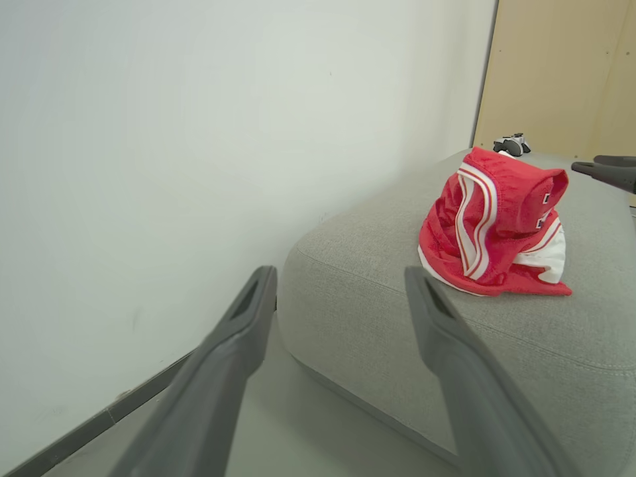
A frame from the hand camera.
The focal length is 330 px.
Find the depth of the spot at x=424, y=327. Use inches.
That's 3.2 in.
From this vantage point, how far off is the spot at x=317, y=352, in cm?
Close to 59.6 cm.
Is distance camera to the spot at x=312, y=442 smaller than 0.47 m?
No.
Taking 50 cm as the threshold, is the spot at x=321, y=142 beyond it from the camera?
Yes.
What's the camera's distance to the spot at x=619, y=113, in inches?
Its depth is about 59.1 in.
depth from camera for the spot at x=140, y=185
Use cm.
59.4 cm from the camera.
